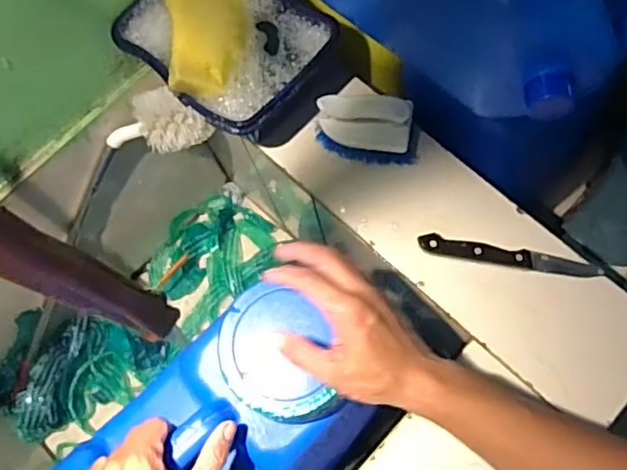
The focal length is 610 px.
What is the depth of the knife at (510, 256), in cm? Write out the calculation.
Opposite edges: (418, 241), (604, 274)
True size across the line of sight: about 18.6 cm
Size in pixels = sqrt((604 - 418)^2 + (274 - 241)^2) = 189 px
Distance from the camera = focal length * true size / size in pixels = 610 * 18.6 / 189 = 60.0 cm
